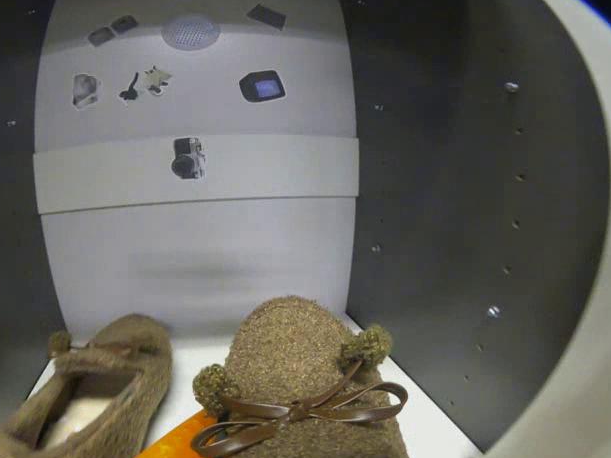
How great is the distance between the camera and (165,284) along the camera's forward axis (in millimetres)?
319

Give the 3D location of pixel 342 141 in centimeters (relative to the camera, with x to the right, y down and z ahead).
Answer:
(4.4, -11.1, 35.1)

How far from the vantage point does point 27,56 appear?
0.19 meters

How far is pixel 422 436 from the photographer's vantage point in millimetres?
190

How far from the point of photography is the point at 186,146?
299 millimetres

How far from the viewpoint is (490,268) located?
190mm

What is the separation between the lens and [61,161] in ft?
0.83

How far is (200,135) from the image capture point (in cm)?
30.2

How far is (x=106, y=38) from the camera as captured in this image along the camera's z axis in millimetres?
244

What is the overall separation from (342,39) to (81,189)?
0.35 m

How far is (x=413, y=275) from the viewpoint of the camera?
0.27 metres

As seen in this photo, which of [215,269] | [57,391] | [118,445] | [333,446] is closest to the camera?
[333,446]

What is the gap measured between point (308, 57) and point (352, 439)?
382mm

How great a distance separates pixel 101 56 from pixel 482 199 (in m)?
0.37

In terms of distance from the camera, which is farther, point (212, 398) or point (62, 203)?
point (62, 203)

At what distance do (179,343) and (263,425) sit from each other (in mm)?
250

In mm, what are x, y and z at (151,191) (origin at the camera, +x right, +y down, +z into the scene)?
(-148, -46, 295)

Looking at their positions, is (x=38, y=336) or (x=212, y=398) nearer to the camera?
(x=212, y=398)

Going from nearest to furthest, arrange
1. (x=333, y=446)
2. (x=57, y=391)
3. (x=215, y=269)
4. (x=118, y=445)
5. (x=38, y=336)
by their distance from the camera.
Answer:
(x=333, y=446)
(x=118, y=445)
(x=57, y=391)
(x=38, y=336)
(x=215, y=269)

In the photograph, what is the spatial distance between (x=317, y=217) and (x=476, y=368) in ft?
0.78

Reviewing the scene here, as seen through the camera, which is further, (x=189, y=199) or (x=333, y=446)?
(x=189, y=199)

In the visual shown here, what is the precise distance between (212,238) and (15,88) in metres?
0.27

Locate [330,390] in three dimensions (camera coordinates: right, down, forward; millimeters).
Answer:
(13, 70, 112)
